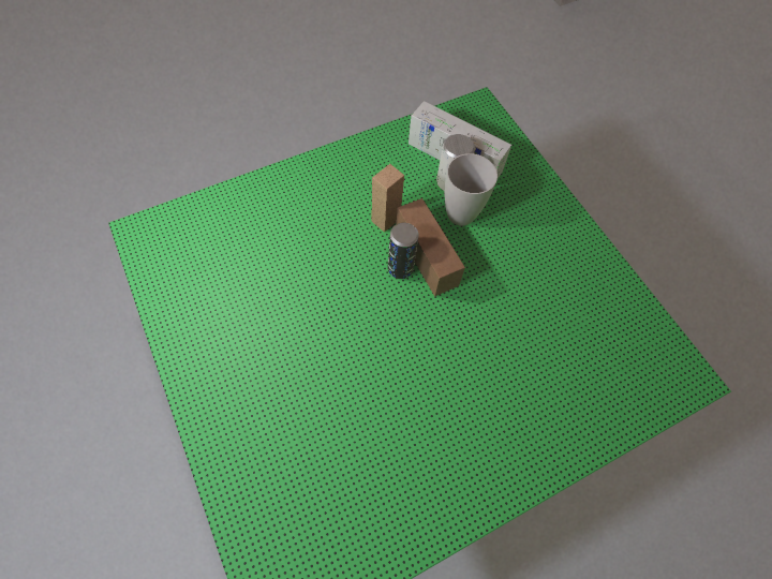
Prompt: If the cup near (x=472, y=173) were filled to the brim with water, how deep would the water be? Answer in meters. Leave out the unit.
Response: 0.135

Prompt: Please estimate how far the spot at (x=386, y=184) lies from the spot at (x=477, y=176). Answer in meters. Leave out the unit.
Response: 0.219

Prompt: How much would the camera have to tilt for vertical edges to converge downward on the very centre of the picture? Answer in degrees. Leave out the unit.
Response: 27

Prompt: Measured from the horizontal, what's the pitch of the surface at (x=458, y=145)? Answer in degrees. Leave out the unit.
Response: 0

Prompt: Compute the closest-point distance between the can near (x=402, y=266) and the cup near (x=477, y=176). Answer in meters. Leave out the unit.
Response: 0.118

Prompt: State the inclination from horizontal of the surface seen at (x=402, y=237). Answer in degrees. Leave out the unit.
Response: 2

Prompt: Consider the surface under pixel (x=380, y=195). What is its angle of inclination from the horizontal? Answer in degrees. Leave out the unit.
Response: 90

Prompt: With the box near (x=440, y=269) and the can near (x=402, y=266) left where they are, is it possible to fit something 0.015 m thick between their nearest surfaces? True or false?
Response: false

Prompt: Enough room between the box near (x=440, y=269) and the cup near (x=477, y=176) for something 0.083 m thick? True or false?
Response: false

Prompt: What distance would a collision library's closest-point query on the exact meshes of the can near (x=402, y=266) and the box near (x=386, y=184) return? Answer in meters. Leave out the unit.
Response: 0.067

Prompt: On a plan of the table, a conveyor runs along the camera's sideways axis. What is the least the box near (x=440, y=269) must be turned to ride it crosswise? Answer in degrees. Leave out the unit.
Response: 29

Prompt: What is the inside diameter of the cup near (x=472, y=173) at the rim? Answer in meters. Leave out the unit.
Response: 0.095

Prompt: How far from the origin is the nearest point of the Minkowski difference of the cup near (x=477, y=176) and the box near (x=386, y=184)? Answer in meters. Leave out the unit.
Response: 0.085

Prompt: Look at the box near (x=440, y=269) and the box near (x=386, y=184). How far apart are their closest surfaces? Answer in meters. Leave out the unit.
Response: 0.010

